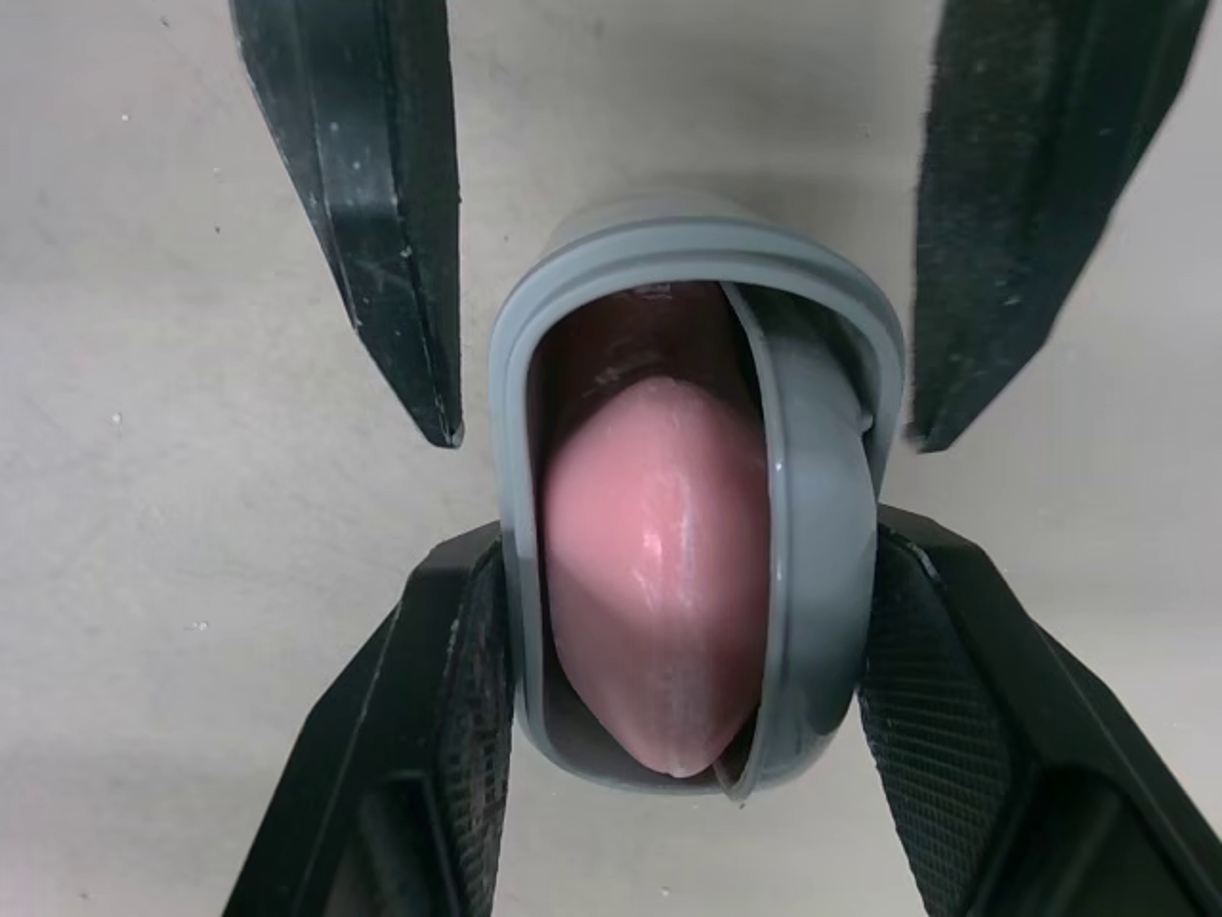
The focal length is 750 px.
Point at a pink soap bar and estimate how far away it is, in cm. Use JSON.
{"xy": [655, 491], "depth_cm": 6.7}
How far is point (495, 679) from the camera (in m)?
0.078
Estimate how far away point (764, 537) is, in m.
0.068
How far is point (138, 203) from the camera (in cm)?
14.7
